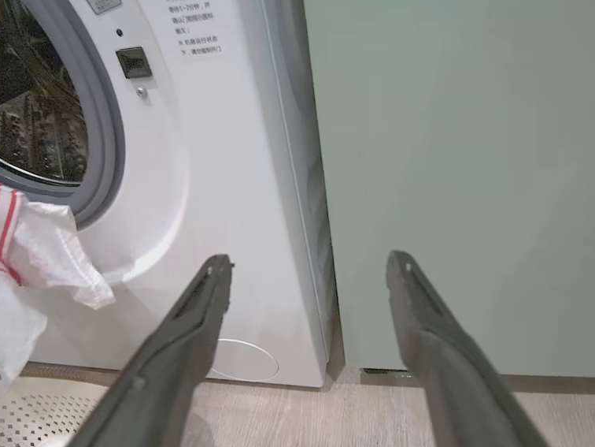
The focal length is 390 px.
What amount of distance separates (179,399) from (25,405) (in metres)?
0.630

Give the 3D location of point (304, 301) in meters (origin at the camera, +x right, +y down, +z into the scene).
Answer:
(0.008, 0.088, 0.432)

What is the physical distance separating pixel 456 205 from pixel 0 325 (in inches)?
15.73

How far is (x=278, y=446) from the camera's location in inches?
21.09

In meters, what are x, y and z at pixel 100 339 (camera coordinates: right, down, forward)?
(-0.287, 0.170, 0.569)

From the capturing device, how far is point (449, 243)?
349 millimetres

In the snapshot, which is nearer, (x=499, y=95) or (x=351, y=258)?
(x=499, y=95)

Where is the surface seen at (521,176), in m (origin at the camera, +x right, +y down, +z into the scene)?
(0.175, -0.036, 0.294)

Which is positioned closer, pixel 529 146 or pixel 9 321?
pixel 529 146

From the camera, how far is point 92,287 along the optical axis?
38.7cm

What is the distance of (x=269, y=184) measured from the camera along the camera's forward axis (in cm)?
32.7

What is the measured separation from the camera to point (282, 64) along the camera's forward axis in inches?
10.82

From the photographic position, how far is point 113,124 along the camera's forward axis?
340 millimetres

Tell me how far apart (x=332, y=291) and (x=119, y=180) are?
0.871 feet

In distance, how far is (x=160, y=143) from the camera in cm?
34.0

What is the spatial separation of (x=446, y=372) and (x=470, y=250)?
0.313 meters

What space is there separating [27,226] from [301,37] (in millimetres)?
296

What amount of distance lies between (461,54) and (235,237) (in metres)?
0.249

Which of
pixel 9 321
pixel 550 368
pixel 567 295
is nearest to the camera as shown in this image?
pixel 9 321

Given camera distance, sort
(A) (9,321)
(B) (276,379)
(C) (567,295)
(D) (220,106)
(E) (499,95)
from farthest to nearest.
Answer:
1. (B) (276,379)
2. (C) (567,295)
3. (A) (9,321)
4. (D) (220,106)
5. (E) (499,95)

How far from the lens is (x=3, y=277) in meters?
0.330

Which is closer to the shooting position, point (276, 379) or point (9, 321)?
point (9, 321)

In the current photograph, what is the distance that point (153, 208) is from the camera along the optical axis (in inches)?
15.55
